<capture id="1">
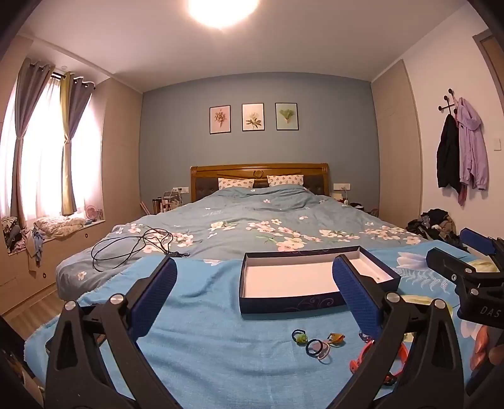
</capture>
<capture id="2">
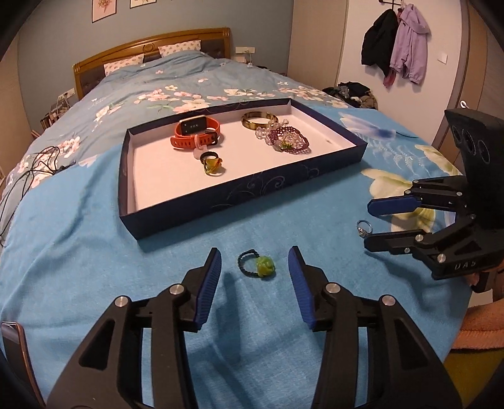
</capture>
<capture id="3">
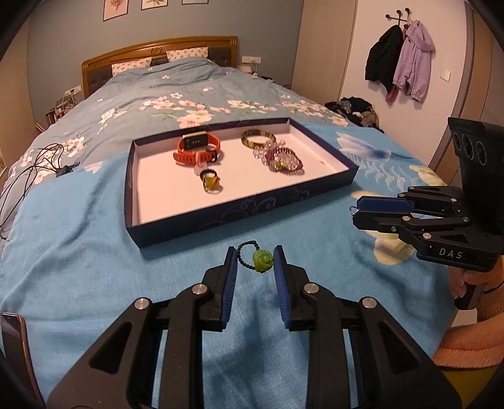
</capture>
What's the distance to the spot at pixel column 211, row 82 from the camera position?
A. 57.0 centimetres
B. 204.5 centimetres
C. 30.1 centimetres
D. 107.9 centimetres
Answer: D
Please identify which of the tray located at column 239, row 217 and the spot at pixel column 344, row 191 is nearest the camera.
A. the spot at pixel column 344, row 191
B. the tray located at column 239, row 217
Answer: B
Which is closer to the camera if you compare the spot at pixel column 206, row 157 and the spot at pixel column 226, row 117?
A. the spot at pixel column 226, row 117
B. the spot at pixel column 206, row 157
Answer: B
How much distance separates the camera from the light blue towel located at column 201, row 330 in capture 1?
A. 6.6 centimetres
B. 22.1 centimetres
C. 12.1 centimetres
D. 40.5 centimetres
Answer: B
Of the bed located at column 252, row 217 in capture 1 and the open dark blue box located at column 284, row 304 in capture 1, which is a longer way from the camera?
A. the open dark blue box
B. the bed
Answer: B
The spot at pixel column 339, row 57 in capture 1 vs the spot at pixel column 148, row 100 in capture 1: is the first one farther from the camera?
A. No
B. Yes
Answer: A
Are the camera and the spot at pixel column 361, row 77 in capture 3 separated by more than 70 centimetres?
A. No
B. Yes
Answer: B
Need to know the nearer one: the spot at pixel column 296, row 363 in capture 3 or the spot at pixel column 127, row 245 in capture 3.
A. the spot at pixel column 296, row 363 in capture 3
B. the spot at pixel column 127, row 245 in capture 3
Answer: A
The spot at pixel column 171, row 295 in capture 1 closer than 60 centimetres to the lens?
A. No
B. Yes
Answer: B
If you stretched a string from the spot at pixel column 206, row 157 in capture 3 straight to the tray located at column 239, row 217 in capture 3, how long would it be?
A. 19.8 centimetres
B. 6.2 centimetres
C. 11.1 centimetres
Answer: C
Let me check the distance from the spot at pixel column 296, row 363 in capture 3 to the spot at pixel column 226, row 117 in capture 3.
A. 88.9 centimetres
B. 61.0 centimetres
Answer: B
